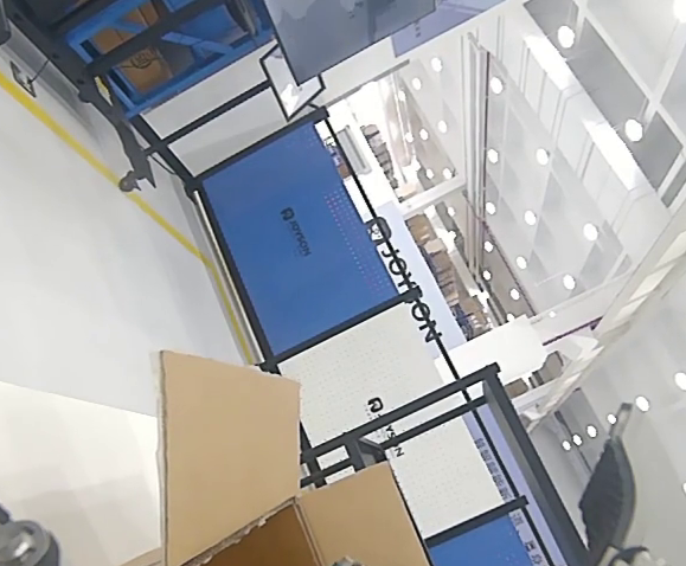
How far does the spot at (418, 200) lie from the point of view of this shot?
About 657.6 cm.
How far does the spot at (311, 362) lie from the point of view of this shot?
About 371.0 cm.
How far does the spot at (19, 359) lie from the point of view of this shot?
About 151.6 cm.
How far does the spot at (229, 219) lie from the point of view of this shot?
About 434.2 cm.
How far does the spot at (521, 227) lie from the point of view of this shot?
About 711.2 cm.
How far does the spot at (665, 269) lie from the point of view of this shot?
About 605.4 cm.
